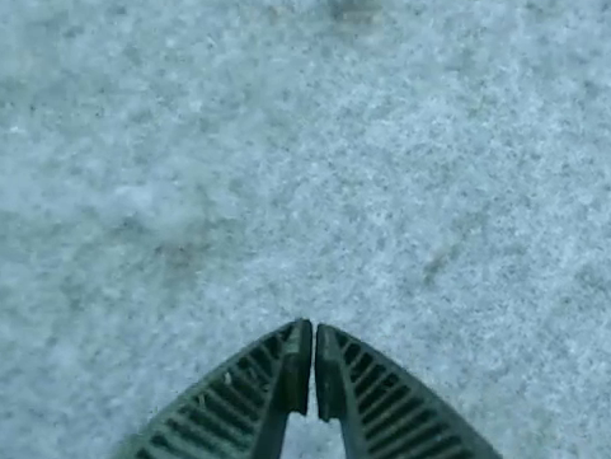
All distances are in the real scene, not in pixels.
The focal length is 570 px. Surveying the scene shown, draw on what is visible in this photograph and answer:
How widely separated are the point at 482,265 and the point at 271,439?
0.076 meters

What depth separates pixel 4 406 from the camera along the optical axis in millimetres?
142

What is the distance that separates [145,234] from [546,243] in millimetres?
106

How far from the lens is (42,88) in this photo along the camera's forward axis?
0.530ft

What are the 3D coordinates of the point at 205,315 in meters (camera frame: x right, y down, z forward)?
(-0.025, 0.022, 0.146)

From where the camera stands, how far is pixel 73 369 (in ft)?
0.472

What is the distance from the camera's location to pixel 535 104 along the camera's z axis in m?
0.160

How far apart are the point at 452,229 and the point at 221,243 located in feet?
0.201

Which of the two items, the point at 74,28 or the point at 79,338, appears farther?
the point at 74,28

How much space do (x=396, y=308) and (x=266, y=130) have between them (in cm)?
6.0

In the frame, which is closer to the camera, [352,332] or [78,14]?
[352,332]

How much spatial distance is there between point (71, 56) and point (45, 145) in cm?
2.6

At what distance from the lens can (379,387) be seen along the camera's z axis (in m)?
0.105

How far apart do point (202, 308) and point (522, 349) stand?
0.082 metres

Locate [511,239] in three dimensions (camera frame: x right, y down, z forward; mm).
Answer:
(55, 3, 150)

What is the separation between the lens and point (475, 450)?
0.087 meters

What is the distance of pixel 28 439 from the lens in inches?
5.51

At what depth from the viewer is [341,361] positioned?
112 mm

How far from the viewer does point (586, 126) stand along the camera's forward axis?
0.158m

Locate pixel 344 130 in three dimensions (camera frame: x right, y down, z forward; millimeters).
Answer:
(11, -28, 158)
